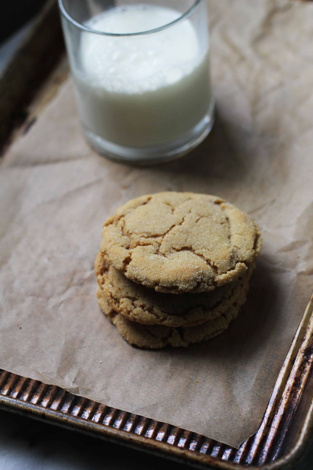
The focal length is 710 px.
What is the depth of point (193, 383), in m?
0.346
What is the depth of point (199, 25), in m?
0.415
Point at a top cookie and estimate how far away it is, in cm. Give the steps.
Location: (180, 241)
Edge pixels: (102, 238), (260, 244)
Apparent size = √((260 − 102)² + (244 − 238)²) = 158 px
Real size ≈ 7.9 cm
Depth = focal length × real size ÷ apparent size = 710 × 7.9 ÷ 158 = 35.5 cm
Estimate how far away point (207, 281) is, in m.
0.339
